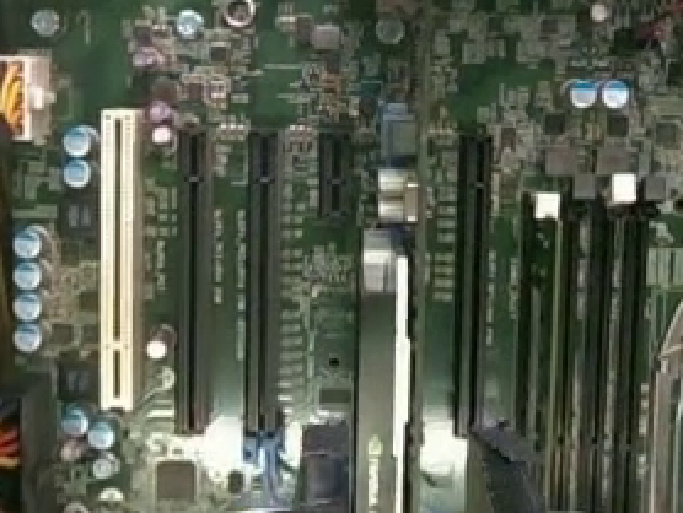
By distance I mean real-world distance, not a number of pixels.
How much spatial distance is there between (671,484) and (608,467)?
0.021m

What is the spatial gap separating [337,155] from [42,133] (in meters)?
0.085

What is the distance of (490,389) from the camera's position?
0.295 m

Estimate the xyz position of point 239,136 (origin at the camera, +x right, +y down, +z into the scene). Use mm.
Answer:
(-30, -35, 283)

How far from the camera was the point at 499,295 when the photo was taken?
0.290m

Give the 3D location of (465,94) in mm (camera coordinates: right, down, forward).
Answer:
(37, -48, 281)

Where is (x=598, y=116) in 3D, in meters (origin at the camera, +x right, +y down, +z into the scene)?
(0.076, -0.041, 0.282)

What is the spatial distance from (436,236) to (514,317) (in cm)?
3.4

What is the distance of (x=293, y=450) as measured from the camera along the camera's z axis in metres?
0.298

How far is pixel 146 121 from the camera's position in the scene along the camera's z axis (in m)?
0.279

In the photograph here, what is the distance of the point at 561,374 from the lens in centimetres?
29.3

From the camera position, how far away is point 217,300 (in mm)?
290

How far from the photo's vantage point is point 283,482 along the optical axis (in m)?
0.299

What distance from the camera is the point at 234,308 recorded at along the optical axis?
0.955 ft

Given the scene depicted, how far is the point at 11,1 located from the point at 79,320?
0.096 metres

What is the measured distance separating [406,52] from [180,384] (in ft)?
0.387

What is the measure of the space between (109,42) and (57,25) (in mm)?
16

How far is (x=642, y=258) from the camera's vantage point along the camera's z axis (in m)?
0.284
